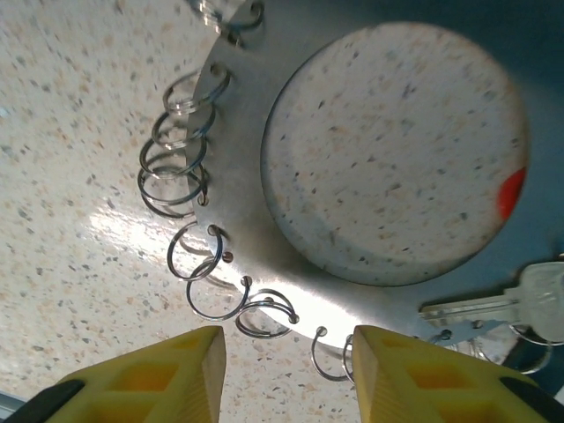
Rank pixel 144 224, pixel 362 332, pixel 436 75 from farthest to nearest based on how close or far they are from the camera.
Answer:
1. pixel 144 224
2. pixel 436 75
3. pixel 362 332

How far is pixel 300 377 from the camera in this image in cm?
13.9

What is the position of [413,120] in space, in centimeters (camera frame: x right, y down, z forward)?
(4.3, -3.1, 11.3)

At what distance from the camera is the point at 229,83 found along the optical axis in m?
0.117

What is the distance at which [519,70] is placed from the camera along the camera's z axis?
10.6 centimetres

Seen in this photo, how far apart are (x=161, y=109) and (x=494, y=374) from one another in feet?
0.397

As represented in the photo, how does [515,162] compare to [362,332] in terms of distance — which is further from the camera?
[515,162]

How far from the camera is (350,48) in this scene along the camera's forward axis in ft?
0.362

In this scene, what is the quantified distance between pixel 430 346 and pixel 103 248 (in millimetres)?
121

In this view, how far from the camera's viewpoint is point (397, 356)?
0.072 meters

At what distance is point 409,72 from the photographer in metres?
0.110

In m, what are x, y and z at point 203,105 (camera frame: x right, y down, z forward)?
(-0.028, -0.038, 0.119)

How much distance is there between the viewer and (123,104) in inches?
4.82

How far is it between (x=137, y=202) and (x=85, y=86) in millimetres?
45

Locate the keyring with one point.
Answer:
(202,170)

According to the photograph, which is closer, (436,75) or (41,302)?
(436,75)

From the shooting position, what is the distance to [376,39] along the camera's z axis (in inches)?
4.29

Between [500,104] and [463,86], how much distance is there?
13 millimetres
